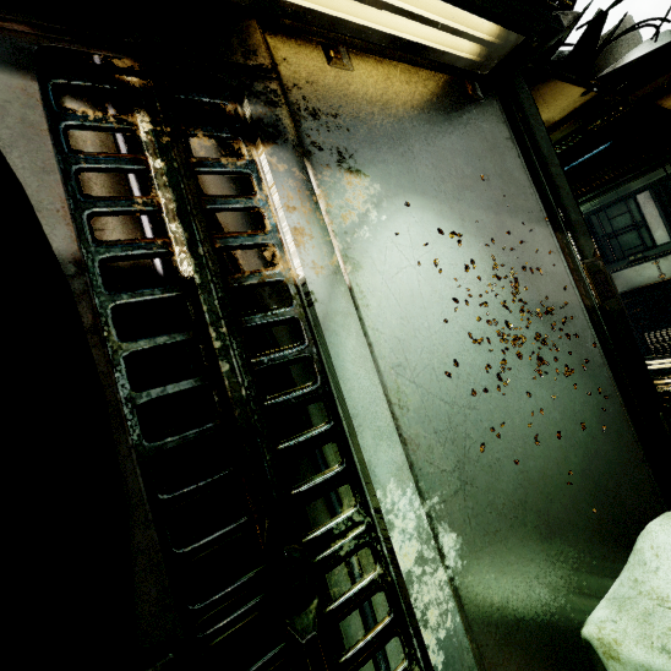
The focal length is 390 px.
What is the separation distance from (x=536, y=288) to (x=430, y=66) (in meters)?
1.25

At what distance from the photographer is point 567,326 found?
6.90 ft

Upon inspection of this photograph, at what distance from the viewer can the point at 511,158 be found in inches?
88.6

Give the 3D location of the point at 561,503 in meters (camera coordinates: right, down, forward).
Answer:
(0.94, 0.70, 1.69)

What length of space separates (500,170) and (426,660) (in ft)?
7.10

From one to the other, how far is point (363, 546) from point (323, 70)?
1737 mm

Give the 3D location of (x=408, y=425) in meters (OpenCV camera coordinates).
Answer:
(0.24, 0.30, 1.34)

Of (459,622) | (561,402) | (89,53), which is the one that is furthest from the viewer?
(561,402)

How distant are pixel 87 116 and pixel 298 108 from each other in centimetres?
73

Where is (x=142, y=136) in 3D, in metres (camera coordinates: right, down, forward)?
(-0.55, -0.56, 1.07)

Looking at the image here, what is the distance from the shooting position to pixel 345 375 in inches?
47.9

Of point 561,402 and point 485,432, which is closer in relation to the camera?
point 485,432

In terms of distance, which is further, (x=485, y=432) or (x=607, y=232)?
(x=607, y=232)

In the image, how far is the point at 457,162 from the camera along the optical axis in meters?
1.93

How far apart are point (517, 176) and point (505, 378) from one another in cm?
124

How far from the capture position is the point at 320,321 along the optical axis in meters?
1.21

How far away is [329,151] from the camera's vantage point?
147 centimetres

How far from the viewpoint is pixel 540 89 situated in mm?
3683

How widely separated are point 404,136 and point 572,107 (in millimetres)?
3696

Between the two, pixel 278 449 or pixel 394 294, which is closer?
pixel 278 449

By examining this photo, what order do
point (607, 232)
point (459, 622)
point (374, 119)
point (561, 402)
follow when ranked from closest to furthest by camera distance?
point (459, 622)
point (374, 119)
point (561, 402)
point (607, 232)

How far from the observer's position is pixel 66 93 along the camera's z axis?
99 cm

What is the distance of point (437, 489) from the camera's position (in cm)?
134
